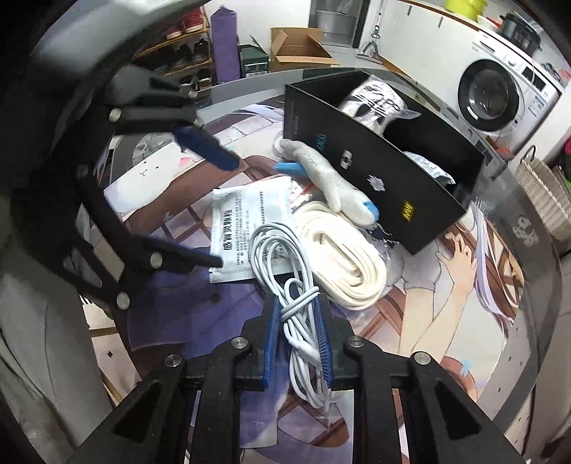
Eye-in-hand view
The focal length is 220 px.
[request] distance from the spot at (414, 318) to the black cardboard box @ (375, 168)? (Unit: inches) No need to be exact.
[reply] It's about 5 in.
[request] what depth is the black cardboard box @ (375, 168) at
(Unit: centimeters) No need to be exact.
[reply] Looks like 15 cm.
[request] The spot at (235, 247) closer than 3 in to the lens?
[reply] No
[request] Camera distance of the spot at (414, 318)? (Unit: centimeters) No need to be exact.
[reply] Roughly 16 cm.
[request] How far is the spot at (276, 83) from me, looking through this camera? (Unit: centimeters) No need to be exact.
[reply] 32 cm, roughly.
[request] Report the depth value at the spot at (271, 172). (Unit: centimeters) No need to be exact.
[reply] I'd estimate 21 cm.
